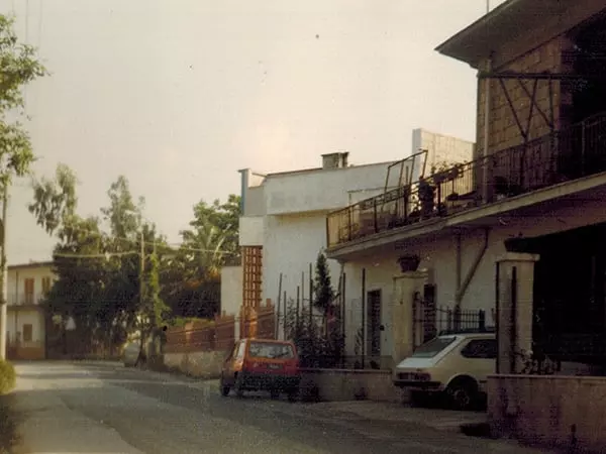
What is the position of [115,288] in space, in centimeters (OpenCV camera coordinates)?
(-1271, 414, 7281)

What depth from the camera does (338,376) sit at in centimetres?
2708

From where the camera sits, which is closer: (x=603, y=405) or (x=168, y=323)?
(x=603, y=405)

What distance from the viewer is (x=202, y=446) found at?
1366cm

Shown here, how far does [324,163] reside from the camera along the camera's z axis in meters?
48.5

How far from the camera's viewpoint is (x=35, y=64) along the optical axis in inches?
750

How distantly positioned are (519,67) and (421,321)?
617cm

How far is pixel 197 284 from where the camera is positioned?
229 feet

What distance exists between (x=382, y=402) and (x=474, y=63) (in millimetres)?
8491

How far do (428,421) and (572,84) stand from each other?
7674mm

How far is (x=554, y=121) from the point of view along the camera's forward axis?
21938 millimetres

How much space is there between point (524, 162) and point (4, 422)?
11.0 meters

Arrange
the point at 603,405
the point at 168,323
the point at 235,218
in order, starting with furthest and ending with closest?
the point at 235,218
the point at 168,323
the point at 603,405

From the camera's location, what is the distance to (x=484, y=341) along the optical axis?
2164cm

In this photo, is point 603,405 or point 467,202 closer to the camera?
point 603,405

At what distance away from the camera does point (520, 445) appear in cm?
1488

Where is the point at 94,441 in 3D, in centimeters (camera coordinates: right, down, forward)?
(-282, 290, 1452)

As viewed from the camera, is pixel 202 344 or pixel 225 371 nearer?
pixel 225 371

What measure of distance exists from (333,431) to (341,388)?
33.0 ft

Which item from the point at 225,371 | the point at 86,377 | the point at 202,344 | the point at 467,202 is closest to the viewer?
the point at 467,202

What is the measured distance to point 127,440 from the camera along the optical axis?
1469cm

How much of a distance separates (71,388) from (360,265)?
30.8 ft

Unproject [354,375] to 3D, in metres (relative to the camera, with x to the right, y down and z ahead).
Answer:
(1.25, 3.64, 26.22)
